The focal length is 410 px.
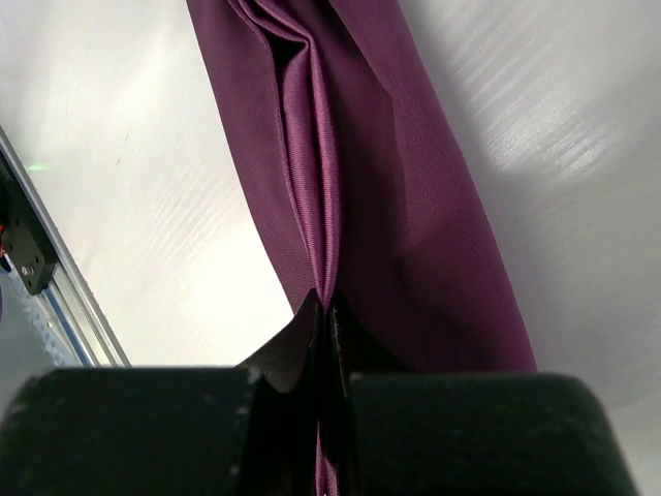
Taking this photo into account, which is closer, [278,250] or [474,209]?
[474,209]

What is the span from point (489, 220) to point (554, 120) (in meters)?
0.03

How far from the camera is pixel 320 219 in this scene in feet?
0.47

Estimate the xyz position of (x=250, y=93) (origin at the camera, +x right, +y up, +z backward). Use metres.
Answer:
(-0.033, 0.062, -0.162)

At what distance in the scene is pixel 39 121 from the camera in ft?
0.99

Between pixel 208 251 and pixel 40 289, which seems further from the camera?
pixel 40 289

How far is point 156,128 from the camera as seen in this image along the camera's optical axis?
0.22 m

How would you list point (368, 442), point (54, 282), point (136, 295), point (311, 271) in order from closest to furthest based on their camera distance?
point (368, 442) → point (311, 271) → point (136, 295) → point (54, 282)

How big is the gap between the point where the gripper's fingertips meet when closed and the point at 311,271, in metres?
0.02

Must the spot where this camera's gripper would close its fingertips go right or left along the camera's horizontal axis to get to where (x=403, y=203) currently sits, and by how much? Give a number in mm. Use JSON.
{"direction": "right", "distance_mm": 26}

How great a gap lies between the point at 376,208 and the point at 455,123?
0.122 ft

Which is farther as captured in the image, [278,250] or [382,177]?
[278,250]

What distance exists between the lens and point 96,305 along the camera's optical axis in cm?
31.8

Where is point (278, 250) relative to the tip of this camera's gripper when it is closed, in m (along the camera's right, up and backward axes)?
(-0.020, 0.017, -0.024)

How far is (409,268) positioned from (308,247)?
0.04 metres

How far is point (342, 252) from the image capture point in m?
0.14

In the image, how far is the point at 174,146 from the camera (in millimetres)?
214

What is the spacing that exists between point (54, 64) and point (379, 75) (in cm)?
25.5

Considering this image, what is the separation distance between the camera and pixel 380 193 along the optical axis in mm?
138

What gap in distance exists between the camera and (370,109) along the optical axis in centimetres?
13.5

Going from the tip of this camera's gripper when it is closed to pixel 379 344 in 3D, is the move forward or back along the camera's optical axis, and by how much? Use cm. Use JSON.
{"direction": "back", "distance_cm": 5.7}

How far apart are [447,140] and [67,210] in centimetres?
30.1

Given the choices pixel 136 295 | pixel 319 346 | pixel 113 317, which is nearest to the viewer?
pixel 319 346

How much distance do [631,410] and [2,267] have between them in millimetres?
527

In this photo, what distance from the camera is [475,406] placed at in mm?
31

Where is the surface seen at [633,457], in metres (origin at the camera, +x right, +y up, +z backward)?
(0.090, -0.063, -0.120)

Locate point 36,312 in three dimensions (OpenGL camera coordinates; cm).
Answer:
(-29.1, -6.4, -39.4)
